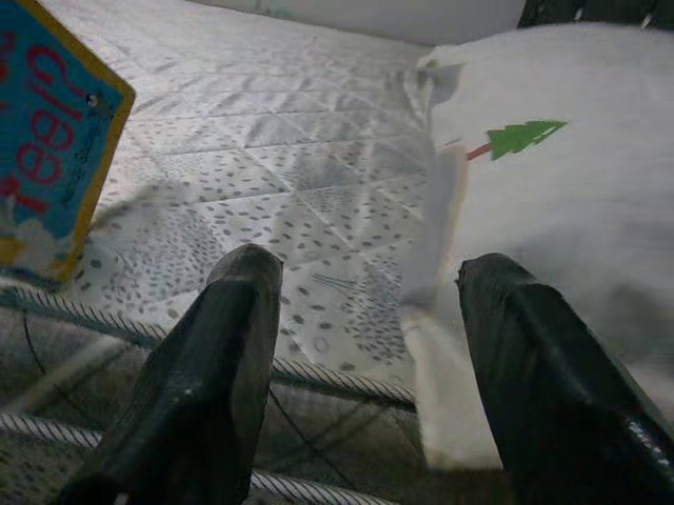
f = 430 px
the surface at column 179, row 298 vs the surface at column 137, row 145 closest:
the surface at column 179, row 298
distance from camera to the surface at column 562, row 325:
0.067 m
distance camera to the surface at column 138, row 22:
0.986 m
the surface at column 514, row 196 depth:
0.246 m
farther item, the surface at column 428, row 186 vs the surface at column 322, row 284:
the surface at column 428, row 186
